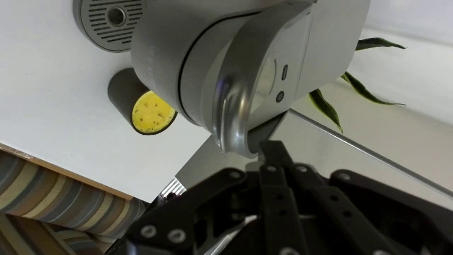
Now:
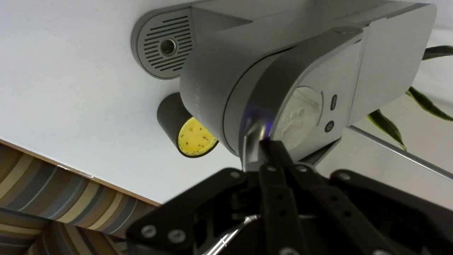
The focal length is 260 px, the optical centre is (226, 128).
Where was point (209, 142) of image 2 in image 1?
[165, 119]
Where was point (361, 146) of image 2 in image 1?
[304, 131]
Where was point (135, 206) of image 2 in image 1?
[80, 190]
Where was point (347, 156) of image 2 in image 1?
[292, 141]
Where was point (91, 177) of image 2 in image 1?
[28, 157]
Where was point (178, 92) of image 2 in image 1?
[131, 68]
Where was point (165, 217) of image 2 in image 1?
on the gripper
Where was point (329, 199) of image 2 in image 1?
on the gripper
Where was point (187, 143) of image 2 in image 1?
[141, 119]
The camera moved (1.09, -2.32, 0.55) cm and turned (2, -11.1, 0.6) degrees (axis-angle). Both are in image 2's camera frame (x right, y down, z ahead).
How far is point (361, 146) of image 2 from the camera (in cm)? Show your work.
Match in image 1: (304, 131)
Lens distortion: small
Corrected for the turn = (304, 131) rotated by (-2, 11.1, -0.6) degrees = (363, 140)
Parallax in y = 140 − 146 = -6 px, too small to triangulate
Estimated depth ≈ 101.7 cm
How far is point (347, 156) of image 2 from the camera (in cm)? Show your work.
Match in image 1: (292, 141)
Lens distortion: small
Corrected for the turn = (292, 141) rotated by (-2, 11.1, -0.6) degrees = (350, 150)
Parallax in y = 150 − 156 = -6 px, too small to triangulate
Estimated depth ≈ 102.6 cm
